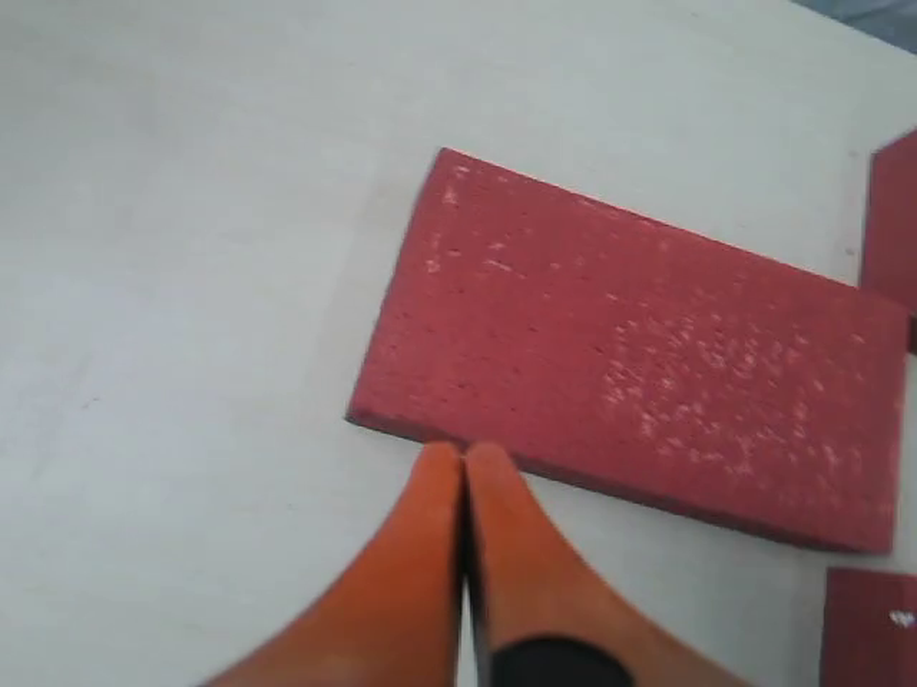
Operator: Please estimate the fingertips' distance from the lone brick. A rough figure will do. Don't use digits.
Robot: One hundred ninety-nine millimetres
